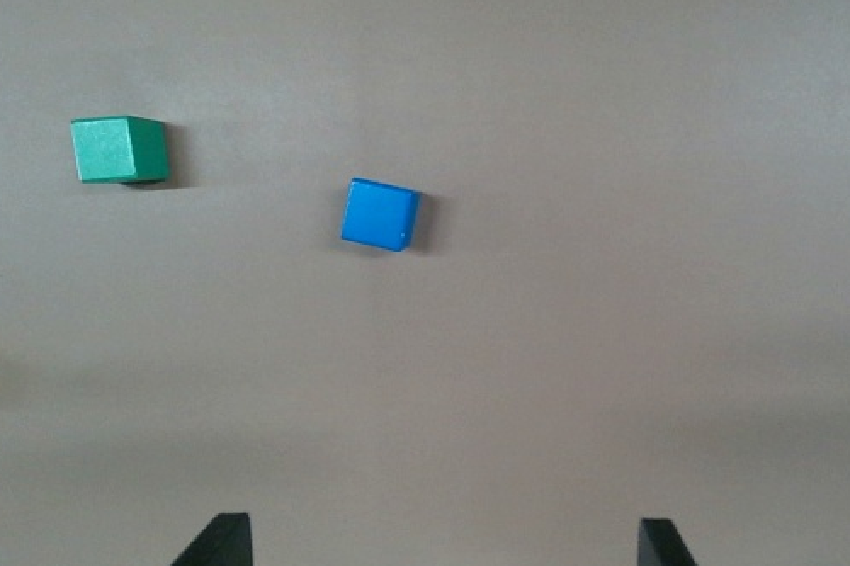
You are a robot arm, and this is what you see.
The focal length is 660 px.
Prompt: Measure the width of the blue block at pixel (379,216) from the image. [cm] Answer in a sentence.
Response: Edge to edge, the blue block at pixel (379,216) spans 5.4cm.

